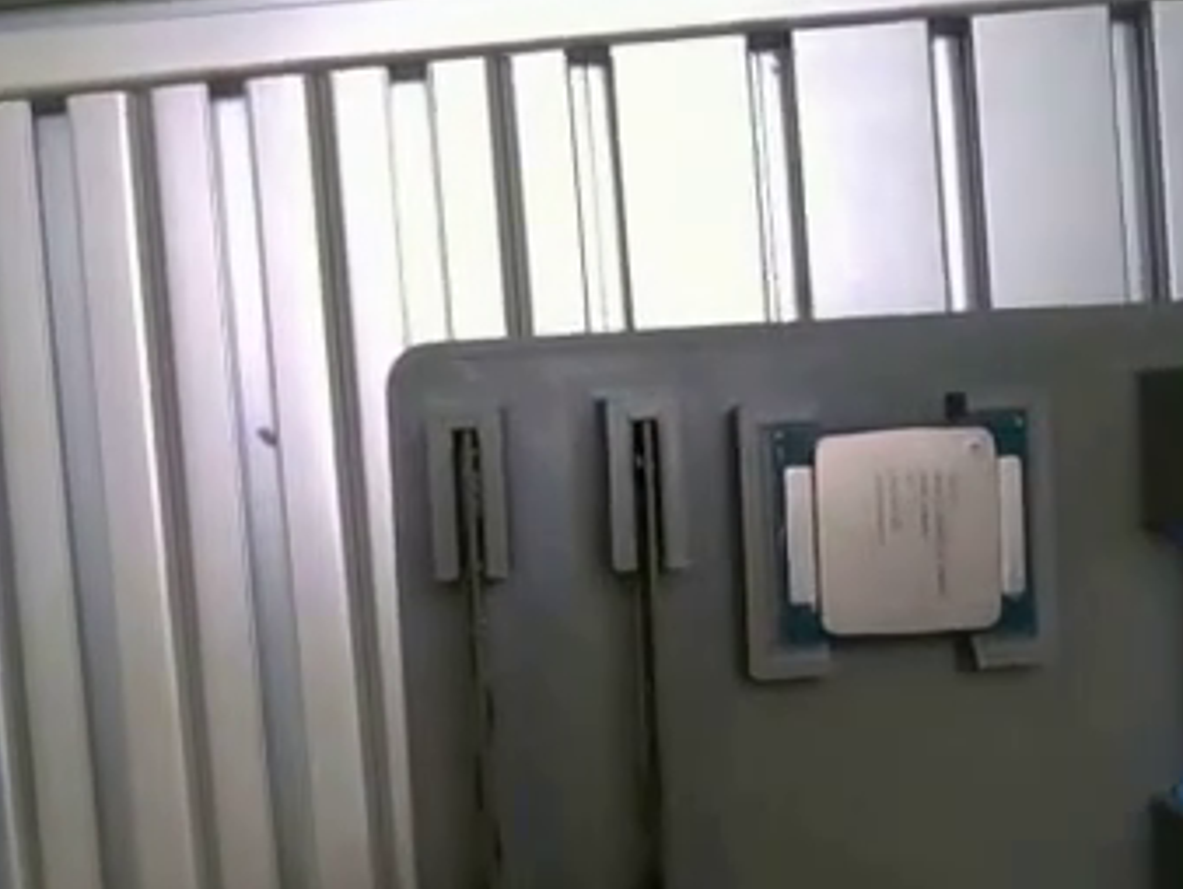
(1) How much jaw opening does the square silver processor chip require?
Solution: 3.8 centimetres
(2) Give the depth of the square silver processor chip relative to the camera.
Solution: 28.3 centimetres
